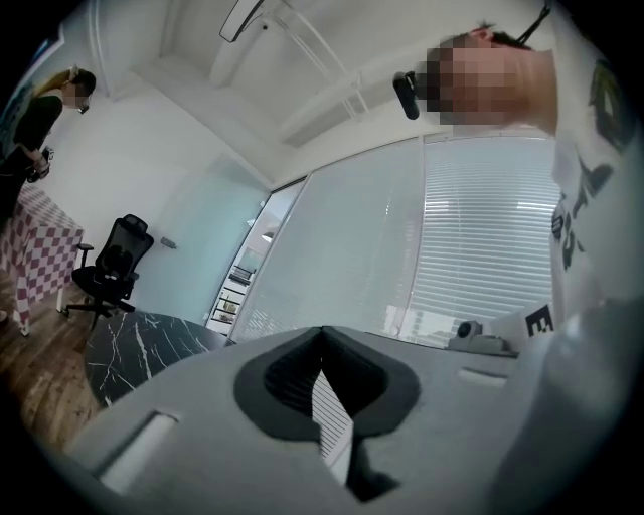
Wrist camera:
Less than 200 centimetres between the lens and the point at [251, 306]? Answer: Yes.
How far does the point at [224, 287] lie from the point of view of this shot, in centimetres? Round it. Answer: That's 183 centimetres.
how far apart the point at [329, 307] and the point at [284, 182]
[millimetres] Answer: It's about 1819 millimetres.
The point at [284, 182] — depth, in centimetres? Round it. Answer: Around 191 centimetres.
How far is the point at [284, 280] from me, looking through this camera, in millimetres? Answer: It's roughly 992 millimetres from the lens.
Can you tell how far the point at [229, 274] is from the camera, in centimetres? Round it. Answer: Looks like 186 centimetres.
